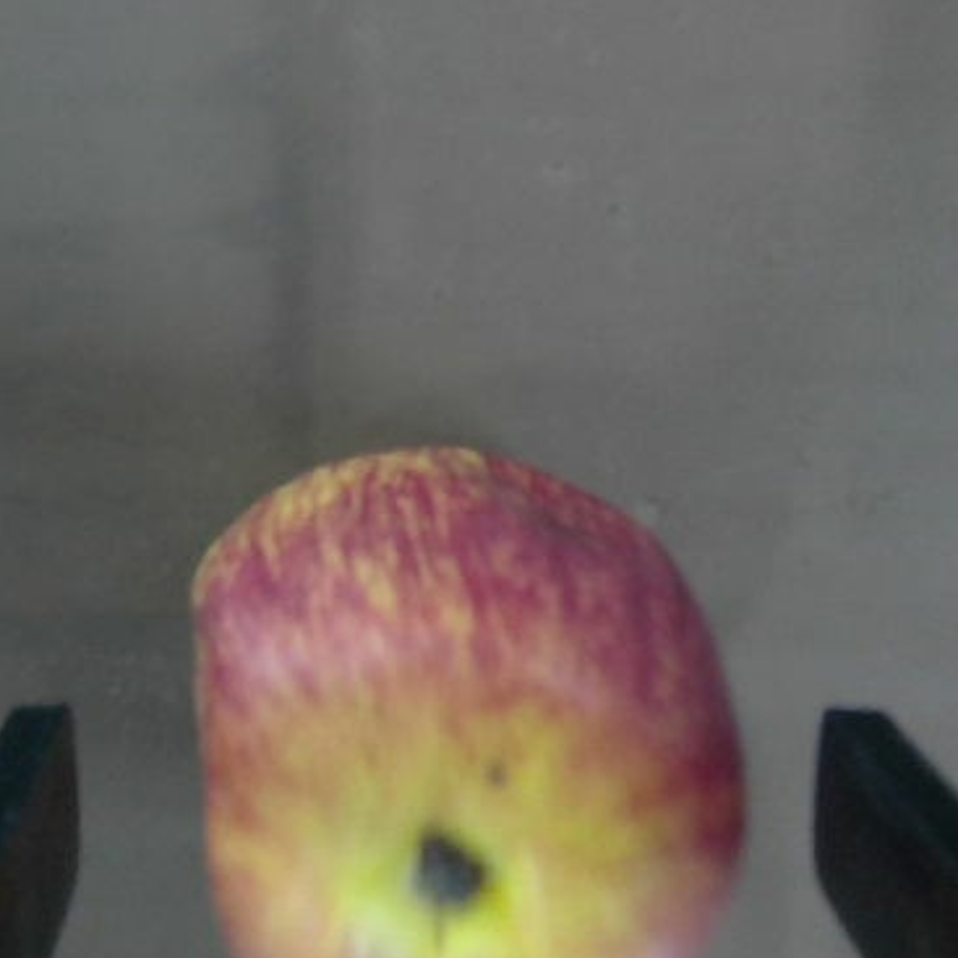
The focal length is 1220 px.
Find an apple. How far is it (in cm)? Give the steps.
Location: (473, 763)
Opposite edges: (199, 710), (729, 710)
Size in the image = 729 − 199 = 530 px
Actual size ≈ 5.7 cm
Depth = focal length × actual size / size in the image = 1220 × 5.7 / 530 = 13.1 cm
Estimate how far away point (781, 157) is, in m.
0.165
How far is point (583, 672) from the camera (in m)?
0.122
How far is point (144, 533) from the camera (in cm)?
18.0
